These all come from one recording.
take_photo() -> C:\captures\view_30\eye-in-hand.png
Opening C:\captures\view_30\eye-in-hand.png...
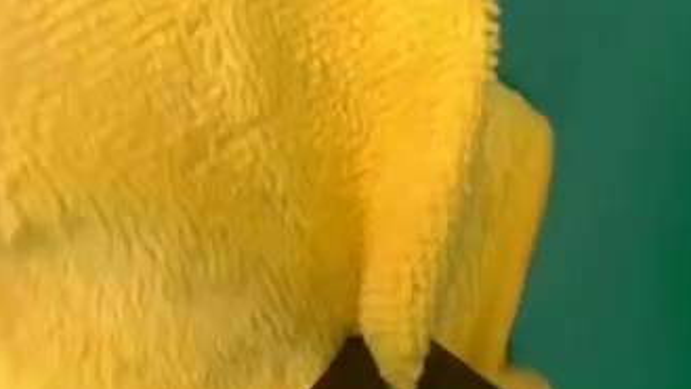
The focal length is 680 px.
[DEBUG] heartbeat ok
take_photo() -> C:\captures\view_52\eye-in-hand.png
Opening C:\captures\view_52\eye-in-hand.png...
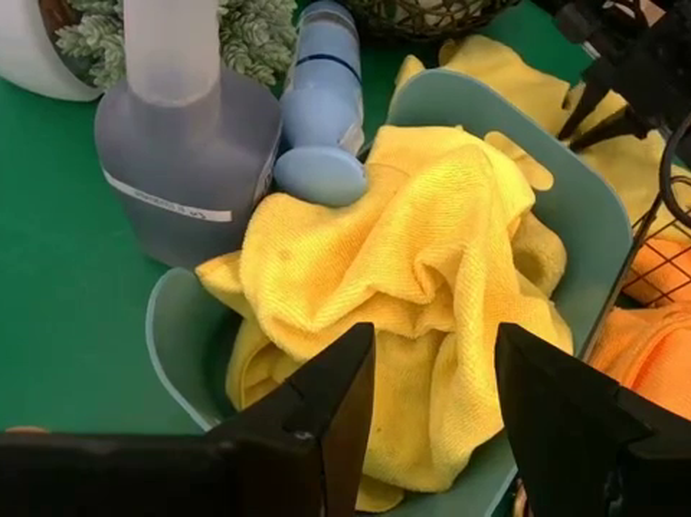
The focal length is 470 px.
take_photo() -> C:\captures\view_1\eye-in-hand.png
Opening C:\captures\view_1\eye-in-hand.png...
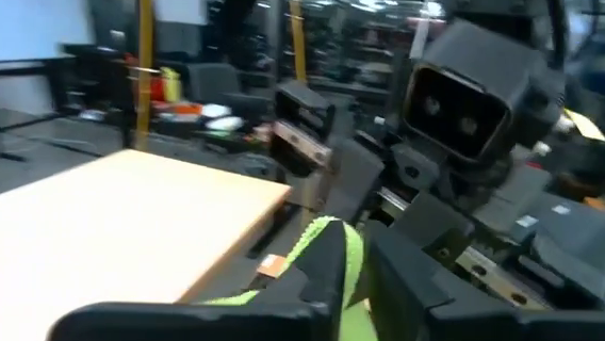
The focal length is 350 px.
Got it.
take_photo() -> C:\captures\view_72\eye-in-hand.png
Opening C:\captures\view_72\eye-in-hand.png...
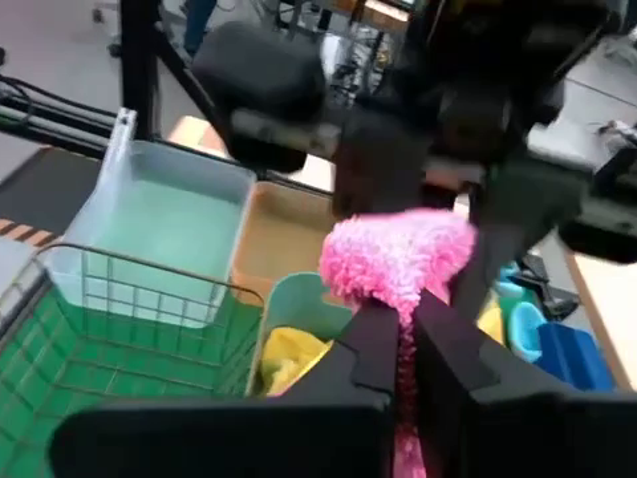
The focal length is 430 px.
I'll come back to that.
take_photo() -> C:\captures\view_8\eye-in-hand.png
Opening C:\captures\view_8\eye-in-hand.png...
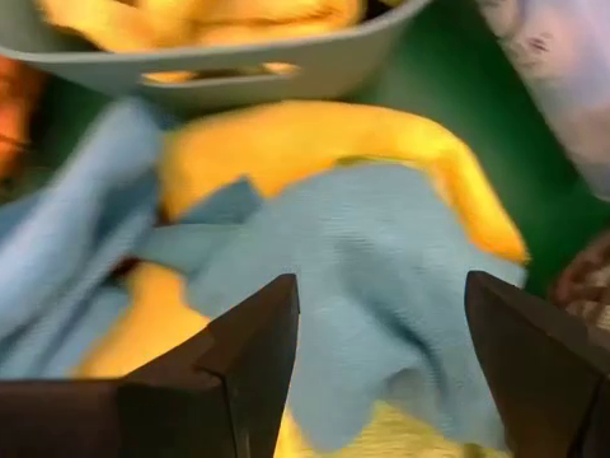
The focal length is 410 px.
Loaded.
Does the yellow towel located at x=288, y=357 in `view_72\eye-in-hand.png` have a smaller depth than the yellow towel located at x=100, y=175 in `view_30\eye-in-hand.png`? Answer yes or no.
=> No.
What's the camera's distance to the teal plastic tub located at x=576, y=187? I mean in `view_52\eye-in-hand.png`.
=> 12.4 inches.
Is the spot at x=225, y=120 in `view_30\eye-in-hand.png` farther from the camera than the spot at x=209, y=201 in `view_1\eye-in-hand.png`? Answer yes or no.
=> No.
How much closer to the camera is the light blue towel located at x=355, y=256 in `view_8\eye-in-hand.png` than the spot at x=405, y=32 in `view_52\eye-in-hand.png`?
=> 11.7 inches.
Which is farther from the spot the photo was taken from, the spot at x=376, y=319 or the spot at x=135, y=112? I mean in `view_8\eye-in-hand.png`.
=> The spot at x=135, y=112.
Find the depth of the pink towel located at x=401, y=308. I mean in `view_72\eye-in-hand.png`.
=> 3.5 inches.
